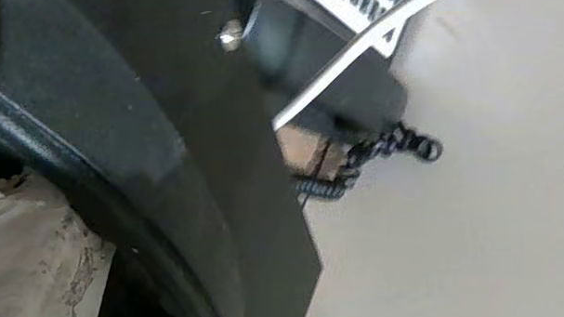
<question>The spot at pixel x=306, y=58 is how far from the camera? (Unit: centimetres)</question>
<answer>26.9 centimeters.</answer>
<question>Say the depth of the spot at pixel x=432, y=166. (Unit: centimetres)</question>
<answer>42.1 centimeters.</answer>
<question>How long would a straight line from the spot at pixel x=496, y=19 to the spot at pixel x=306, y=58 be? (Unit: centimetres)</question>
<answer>20.9 centimeters.</answer>
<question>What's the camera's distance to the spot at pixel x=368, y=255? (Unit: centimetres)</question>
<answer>43.7 centimeters.</answer>
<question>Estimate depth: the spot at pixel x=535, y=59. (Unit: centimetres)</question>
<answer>39.3 centimeters.</answer>
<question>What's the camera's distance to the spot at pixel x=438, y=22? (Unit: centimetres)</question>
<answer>43.8 centimeters.</answer>
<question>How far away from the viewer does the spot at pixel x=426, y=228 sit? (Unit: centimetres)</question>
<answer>41.5 centimeters.</answer>
